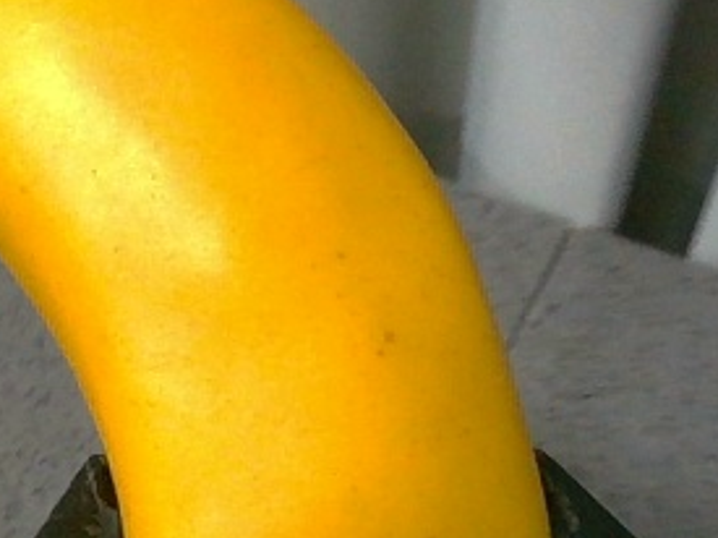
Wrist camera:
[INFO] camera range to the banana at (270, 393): 7.6 centimeters.
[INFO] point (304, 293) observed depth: 7.8 centimeters.
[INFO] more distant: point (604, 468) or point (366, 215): Point (604, 468).
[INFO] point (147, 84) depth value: 8.1 centimeters.
